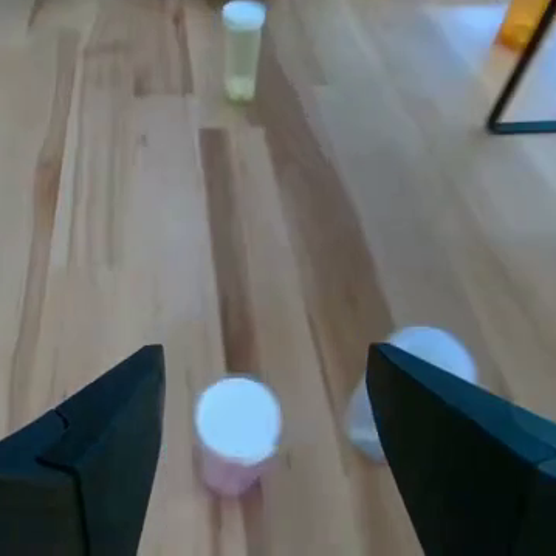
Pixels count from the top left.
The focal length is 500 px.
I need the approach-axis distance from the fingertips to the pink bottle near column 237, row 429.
Along where the gripper points, the separation between its tips and the pink bottle near column 237, row 429 is 3.2 centimetres.
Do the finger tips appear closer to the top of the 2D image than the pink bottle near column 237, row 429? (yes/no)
Yes.
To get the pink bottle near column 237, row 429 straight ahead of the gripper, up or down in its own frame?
In the gripper's frame, the vertical direction toward the pink bottle near column 237, row 429 is down.
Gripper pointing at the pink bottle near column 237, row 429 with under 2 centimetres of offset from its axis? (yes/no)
no
